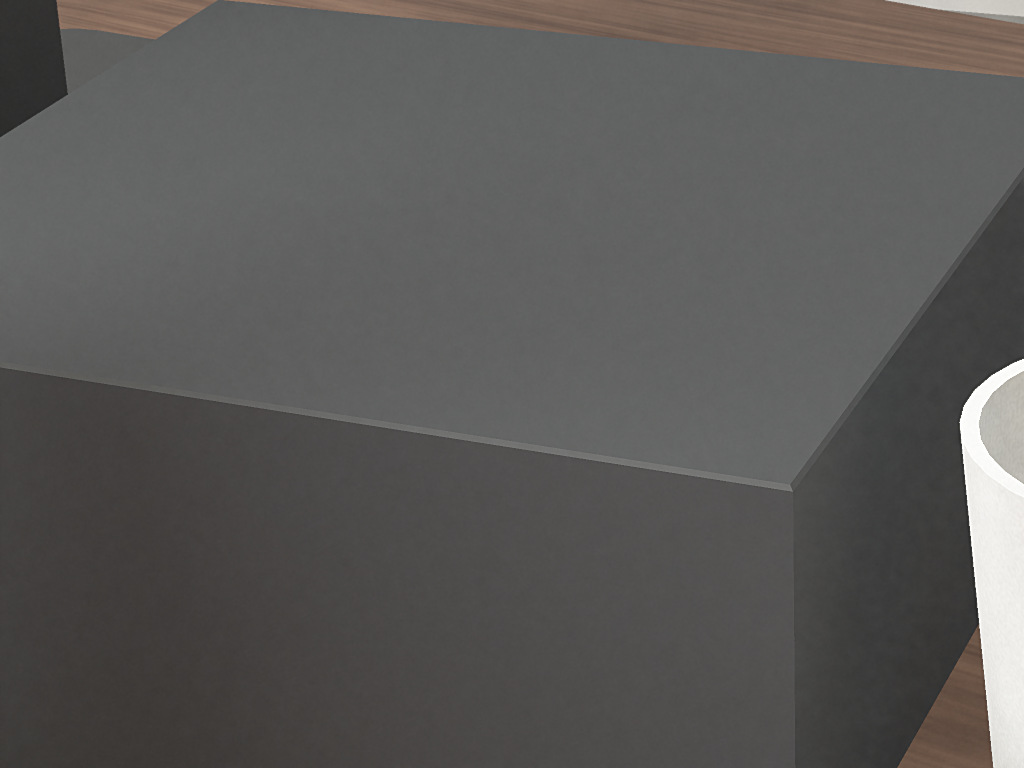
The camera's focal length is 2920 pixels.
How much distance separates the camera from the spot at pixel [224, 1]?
approximately 0.726 meters
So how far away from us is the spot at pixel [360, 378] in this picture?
approximately 0.525 meters
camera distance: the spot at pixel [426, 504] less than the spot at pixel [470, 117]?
yes
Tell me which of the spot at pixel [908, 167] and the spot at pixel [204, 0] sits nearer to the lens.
the spot at pixel [908, 167]
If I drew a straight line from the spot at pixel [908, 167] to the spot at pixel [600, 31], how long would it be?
approximately 0.383 meters
